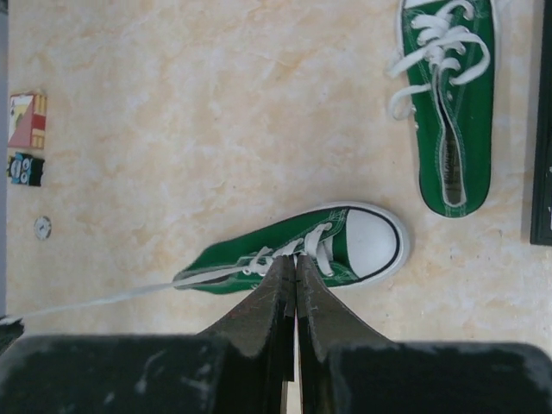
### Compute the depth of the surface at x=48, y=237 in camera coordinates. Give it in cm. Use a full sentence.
The surface at x=48, y=237 appears at a camera distance of 65.2 cm.

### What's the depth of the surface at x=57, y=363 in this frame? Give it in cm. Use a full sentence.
As far as I can tell, the surface at x=57, y=363 is 3.3 cm from the camera.

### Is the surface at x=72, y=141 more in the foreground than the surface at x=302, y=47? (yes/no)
no

